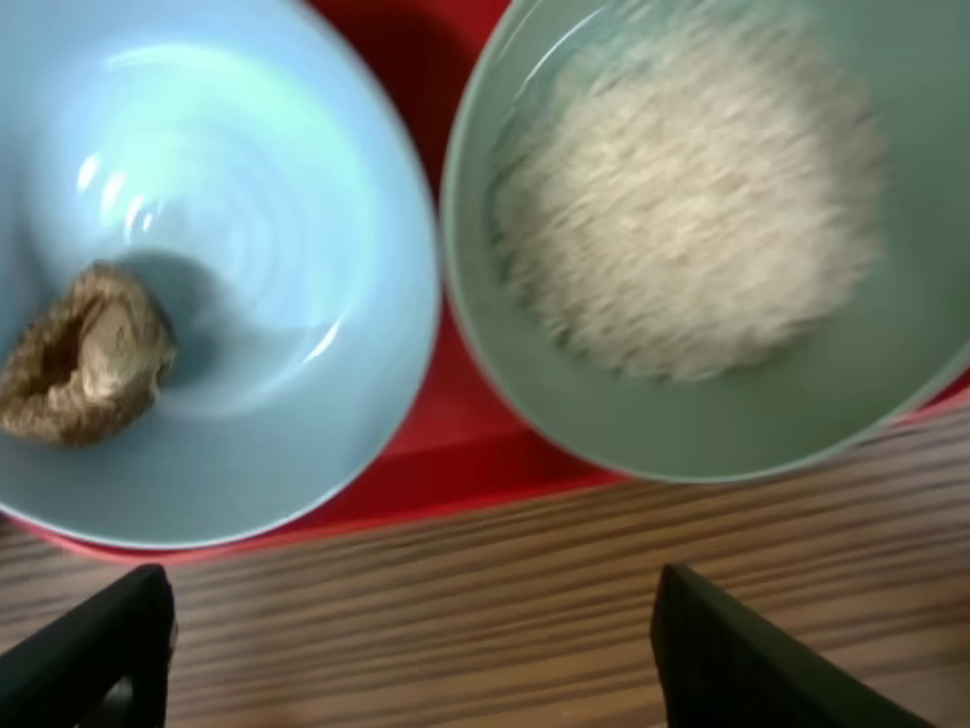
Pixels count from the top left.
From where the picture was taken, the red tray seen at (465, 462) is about 7.5 inches away.
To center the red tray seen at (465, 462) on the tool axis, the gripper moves 0.5 inches right and 1.4 inches down.
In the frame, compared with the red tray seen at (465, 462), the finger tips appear lower.
